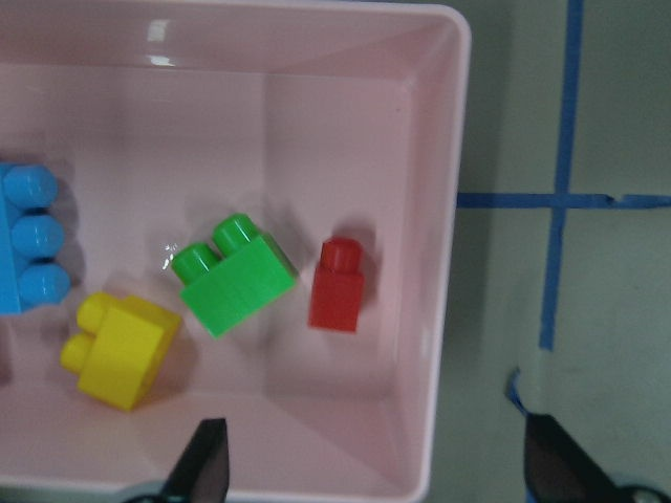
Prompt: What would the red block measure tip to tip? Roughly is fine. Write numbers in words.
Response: Sixty millimetres

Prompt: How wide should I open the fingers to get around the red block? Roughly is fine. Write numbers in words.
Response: Thirty-two millimetres

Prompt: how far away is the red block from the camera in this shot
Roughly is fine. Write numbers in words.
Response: Three hundred six millimetres

